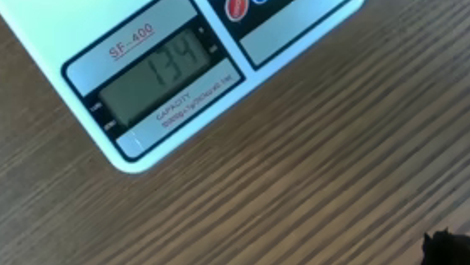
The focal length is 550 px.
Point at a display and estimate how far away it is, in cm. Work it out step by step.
Location: (174, 63)
Edges: (110, 109), (200, 44)
Apparent size = √((200 − 110)² + (109 − 44)²) = 111 px
Real size ≈ 5.1 cm
Depth = focal length × real size / apparent size = 550 × 5.1 / 111 = 25.3 cm
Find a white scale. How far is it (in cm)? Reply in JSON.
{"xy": [162, 12], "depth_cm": 24.8}
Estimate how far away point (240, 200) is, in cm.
27.4
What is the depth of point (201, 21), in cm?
25.3
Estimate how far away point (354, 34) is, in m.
0.285
